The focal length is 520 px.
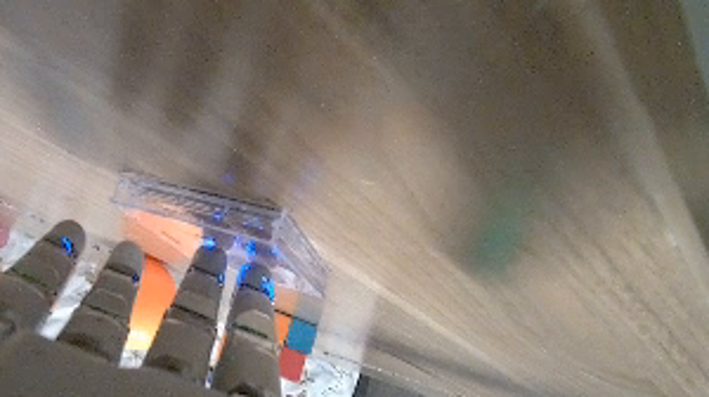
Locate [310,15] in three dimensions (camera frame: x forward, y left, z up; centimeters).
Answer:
(8.2, 0.7, 2.5)

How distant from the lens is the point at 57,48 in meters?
0.111

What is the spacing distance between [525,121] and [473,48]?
0.061ft

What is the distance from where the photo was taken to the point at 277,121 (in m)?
0.116

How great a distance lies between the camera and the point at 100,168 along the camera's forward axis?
0.197 metres

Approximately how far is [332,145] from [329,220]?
53 millimetres

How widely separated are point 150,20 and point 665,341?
173mm

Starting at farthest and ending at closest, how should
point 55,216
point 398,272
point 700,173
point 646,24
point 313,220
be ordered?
point 55,216
point 398,272
point 313,220
point 700,173
point 646,24

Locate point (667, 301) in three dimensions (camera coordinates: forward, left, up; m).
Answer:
(0.155, -0.074, -0.025)

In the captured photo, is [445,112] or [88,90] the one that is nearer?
[445,112]

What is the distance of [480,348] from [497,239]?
0.171 m

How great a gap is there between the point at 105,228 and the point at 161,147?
8.93 inches

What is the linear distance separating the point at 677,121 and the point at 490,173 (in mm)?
29

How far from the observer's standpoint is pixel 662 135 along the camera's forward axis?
9.6 cm

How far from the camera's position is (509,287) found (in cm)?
18.2

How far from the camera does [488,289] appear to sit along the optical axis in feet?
0.628

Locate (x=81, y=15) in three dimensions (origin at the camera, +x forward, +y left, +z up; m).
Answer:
(0.095, 0.053, 0.033)

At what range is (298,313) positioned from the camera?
421 millimetres

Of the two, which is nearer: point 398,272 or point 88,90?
point 88,90

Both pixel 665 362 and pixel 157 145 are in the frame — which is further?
pixel 665 362

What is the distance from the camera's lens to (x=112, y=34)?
0.099 m

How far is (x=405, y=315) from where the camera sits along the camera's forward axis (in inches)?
10.97

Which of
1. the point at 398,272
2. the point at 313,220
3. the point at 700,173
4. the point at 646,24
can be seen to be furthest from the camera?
the point at 398,272
